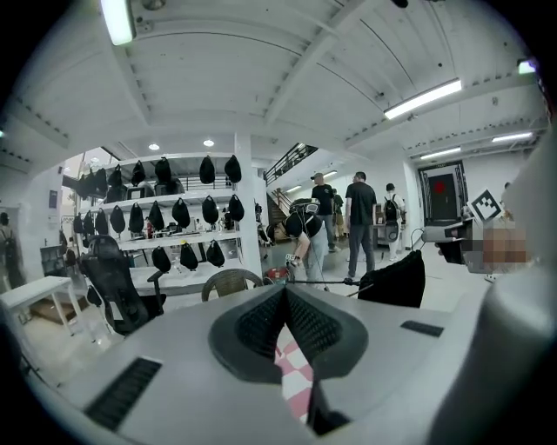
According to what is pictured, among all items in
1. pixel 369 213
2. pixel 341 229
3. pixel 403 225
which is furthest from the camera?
pixel 341 229

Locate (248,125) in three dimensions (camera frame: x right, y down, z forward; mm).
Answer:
(-529, -1528, 1807)

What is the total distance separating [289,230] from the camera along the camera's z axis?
155.1 cm

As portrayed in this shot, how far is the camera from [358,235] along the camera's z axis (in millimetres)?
1843

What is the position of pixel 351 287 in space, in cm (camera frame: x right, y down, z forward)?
(104.4, 100.5, 171.1)

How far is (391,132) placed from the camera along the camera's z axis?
2.11m

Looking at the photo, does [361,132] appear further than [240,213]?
Yes

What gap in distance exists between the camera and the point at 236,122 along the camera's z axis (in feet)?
5.69

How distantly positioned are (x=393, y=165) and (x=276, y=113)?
3.24 metres

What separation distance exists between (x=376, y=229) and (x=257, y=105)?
410.5 cm

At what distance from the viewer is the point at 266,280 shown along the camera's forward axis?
5.516 ft

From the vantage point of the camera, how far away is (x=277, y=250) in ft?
11.70

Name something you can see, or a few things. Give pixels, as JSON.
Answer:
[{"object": "bag", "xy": [397, 278]}]

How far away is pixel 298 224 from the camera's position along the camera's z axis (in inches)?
60.46

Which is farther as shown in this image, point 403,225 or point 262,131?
point 403,225

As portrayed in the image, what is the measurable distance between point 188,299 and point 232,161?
5.827ft

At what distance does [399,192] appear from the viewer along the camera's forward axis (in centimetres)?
270.1

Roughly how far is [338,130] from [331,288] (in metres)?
3.02
